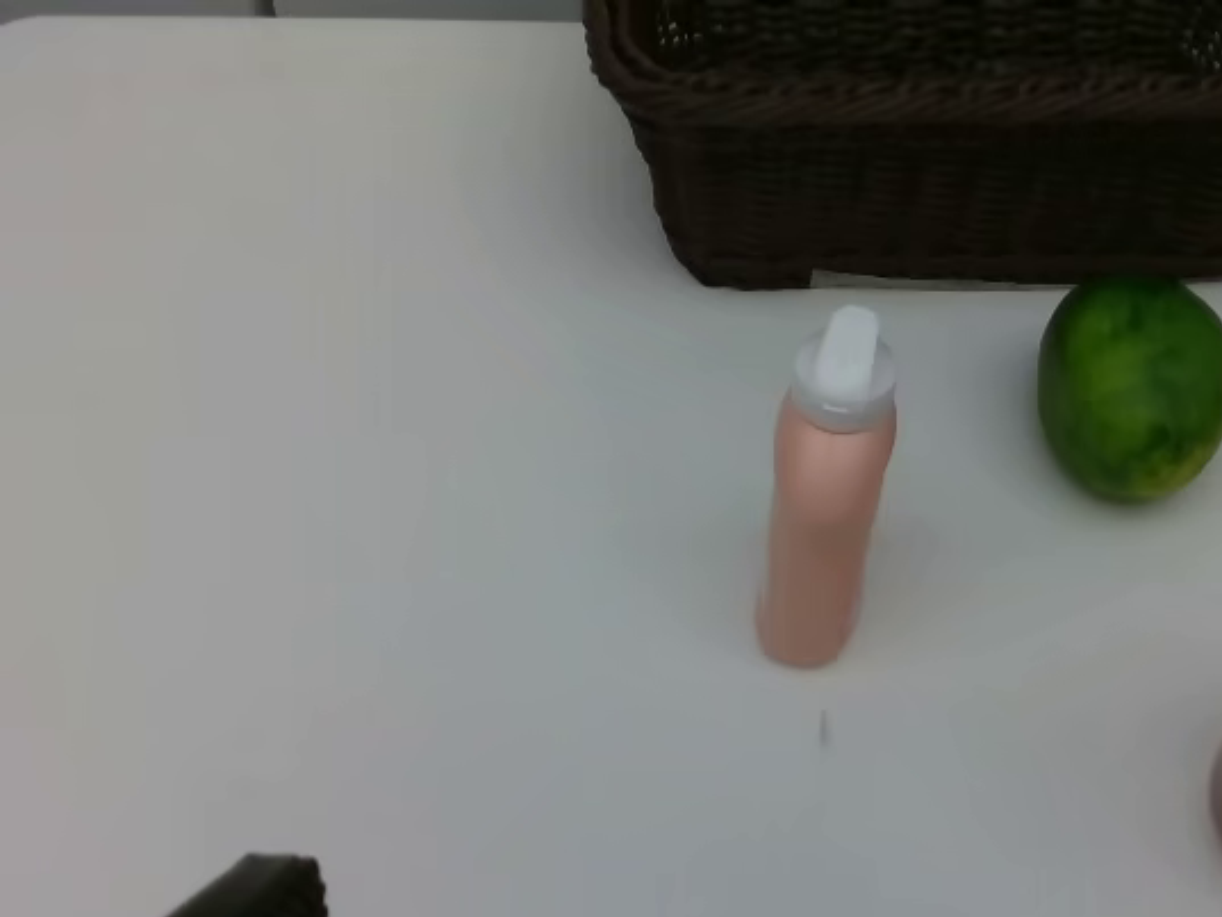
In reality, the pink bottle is 29mm wide.
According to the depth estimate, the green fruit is 442mm from the camera.
